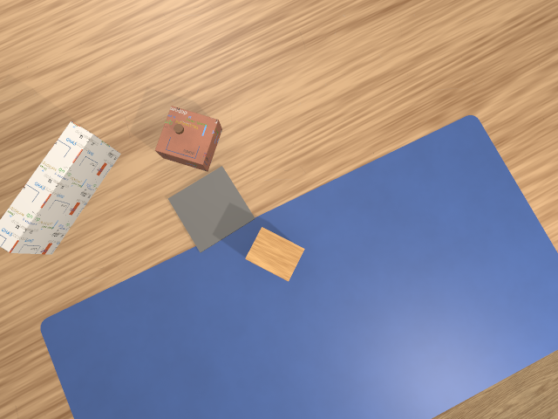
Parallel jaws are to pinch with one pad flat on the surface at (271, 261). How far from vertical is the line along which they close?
0 degrees
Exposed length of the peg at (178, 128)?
0.6 centimeters
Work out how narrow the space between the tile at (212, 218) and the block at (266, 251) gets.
2.0 centimeters
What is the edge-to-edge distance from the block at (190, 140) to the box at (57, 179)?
6.2 centimeters
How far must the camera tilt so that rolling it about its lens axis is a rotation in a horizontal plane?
8 degrees
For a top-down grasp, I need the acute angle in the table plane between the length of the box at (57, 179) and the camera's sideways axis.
59 degrees
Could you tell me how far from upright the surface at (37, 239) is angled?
0 degrees
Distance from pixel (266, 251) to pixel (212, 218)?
10.2 centimeters
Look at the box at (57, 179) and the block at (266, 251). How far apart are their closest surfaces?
23.6 centimeters
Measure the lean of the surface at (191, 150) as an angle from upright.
90 degrees
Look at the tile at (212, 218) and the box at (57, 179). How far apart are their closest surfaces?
9.7 centimeters
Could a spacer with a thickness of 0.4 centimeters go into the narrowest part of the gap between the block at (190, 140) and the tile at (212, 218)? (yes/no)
Yes
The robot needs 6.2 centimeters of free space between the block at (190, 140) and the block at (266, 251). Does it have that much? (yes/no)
Yes
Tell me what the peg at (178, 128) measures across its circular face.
1.3 centimeters
